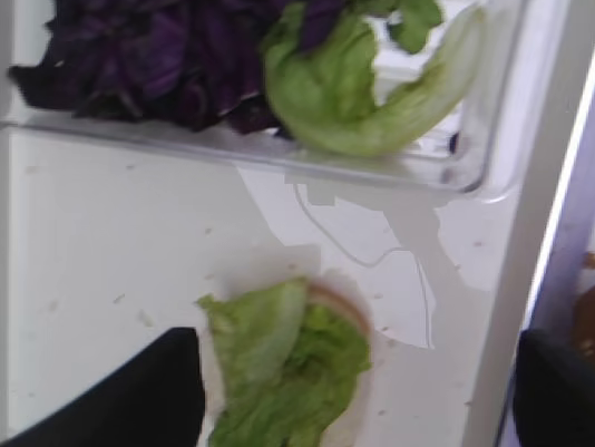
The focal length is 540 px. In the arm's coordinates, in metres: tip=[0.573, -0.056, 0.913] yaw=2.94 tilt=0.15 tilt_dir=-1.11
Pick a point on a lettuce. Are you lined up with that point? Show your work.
Lettuce: at (320, 93)
Going straight down, the gripper lands at: (384, 217)
Gap right in the picture ~ -0.028 m
Gap up in the picture ~ 0.056 m
Picture right, in the arm's axes = (cos(yaw), sin(yaw)) = (cos(2.94), sin(2.94)) = (-0.980, 0.200)
Picture up, in the arm's axes = (-sin(yaw), cos(yaw)) = (-0.200, -0.980)
Move = gap right * picture right + gap up * picture up = -0.028 * (-0.980, 0.200) + 0.056 * (-0.200, -0.980) = (0.016, -0.060) m
New position = tip + move = (0.573, -0.056) + (0.016, -0.060) = (0.589, -0.116) m
Length of the move = sqrt(0.016**2 + (-0.060)**2) = 0.062 m
Lined up (within 0.02 m)? 0.062 >= 0.02, so no
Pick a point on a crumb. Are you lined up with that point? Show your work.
Crumb: at (591, 262)
Going straight down, the gripper lands at: (384, 217)
Gap right in the picture ~ 0.096 m
Gap up in the picture ~ -0.019 m
Picture right, in the arm's axes = (cos(yaw), sin(yaw)) = (cos(2.94), sin(2.94)) = (-0.980, 0.200)
Picture up, in the arm's axes = (-sin(yaw), cos(yaw)) = (-0.200, -0.980)
Move = gap right * picture right + gap up * picture up = 0.096 * (-0.980, 0.200) + (-0.019) * (-0.200, -0.980) = (-0.090, 0.038) m
New position = tip + move = (0.573, -0.056) + (-0.090, 0.038) = (0.483, -0.018) m
Length of the move = sqrt((-0.090)**2 + 0.038**2) = 0.098 m
Lined up (within 0.02 m)? 0.098 >= 0.02, so no
